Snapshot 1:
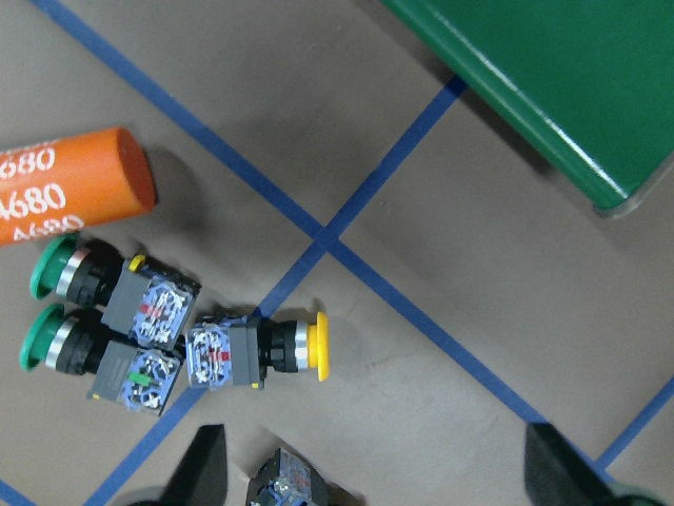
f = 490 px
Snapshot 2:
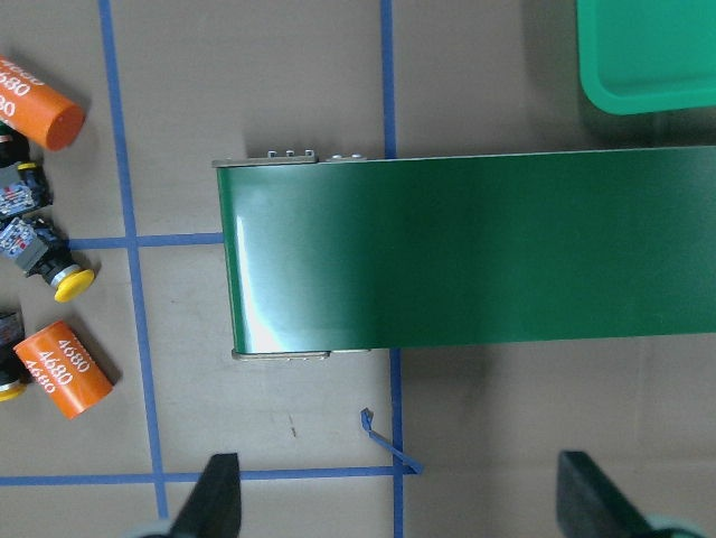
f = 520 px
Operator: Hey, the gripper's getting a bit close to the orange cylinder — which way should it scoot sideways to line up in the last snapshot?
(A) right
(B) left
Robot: B
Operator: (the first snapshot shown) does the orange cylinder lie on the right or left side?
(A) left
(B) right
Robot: A
